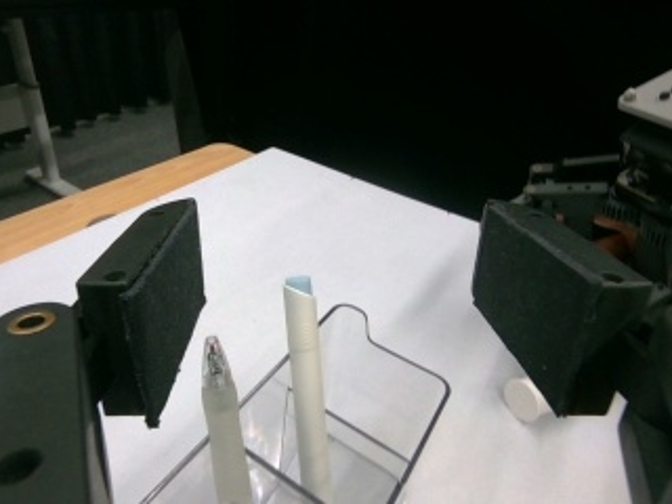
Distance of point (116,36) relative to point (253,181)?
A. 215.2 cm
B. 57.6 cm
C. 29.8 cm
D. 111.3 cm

A

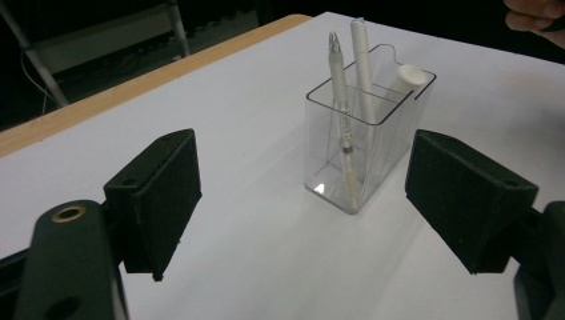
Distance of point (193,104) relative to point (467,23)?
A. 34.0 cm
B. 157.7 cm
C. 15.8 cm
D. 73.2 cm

D

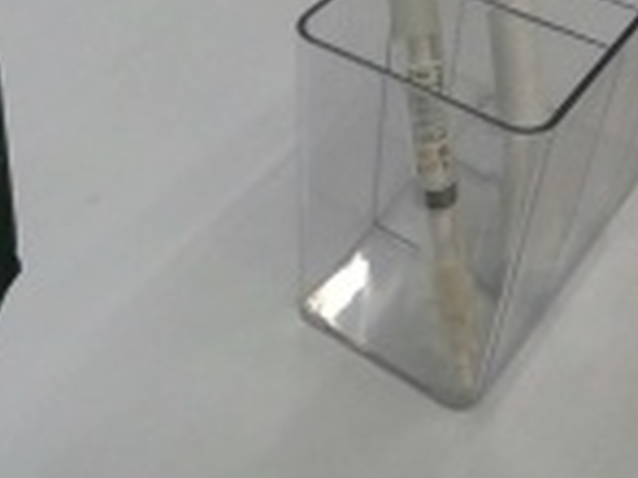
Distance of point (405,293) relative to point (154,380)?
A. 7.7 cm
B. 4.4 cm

A

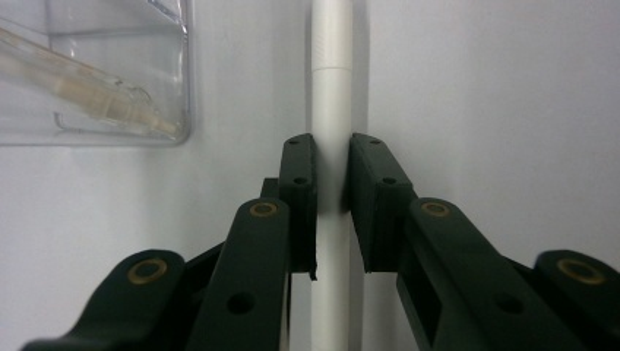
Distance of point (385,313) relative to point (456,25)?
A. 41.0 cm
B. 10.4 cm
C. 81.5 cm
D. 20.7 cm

B

